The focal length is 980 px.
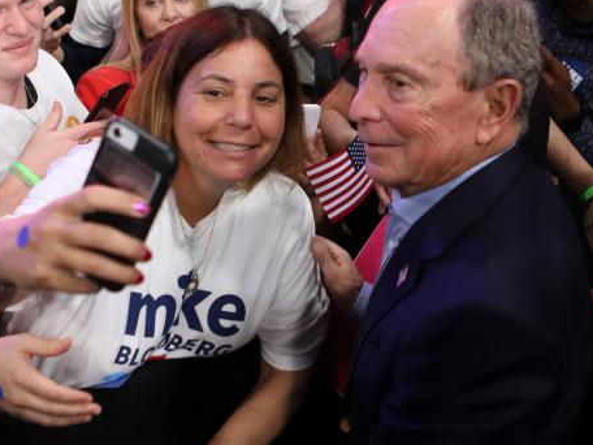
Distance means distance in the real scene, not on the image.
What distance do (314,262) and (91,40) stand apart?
82.9 inches

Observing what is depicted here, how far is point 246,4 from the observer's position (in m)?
4.28

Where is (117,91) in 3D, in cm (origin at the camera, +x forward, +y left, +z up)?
(325, 60, 44)

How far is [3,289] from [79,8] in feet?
8.02

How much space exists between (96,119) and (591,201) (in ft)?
5.30

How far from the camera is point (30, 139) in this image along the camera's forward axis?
2.48m

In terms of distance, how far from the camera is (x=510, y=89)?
1.92 m

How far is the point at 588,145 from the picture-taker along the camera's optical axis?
11.1 ft

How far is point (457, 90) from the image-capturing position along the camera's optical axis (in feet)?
6.23

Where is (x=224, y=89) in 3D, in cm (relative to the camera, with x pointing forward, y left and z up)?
(216, 16, 30)

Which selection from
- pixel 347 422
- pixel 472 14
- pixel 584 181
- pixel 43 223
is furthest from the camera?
pixel 584 181

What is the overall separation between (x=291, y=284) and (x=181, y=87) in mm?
534

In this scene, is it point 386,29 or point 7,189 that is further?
point 7,189

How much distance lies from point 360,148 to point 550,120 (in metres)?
0.65

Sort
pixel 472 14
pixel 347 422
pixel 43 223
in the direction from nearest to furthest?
pixel 43 223
pixel 472 14
pixel 347 422

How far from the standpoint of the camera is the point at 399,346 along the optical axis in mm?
1827

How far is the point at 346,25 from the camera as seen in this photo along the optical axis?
4.70m

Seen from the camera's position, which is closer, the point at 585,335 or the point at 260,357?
the point at 585,335

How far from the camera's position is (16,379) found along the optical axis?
5.79 ft

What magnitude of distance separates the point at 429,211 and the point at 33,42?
4.24 ft

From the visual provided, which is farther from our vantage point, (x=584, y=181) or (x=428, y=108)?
(x=584, y=181)

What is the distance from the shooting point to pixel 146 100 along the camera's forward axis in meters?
2.21

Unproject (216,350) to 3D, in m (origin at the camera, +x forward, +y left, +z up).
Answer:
(2.31, 0.19, -0.30)
